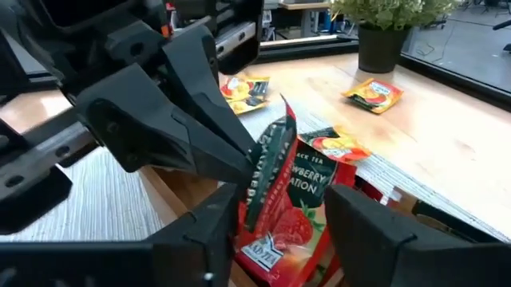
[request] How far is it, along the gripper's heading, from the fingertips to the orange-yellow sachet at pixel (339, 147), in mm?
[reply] about 165 millimetres
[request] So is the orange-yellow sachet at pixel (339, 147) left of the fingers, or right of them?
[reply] right
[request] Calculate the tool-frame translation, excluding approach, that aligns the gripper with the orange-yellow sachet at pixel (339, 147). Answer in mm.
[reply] right by 77 millimetres, then down by 44 millimetres
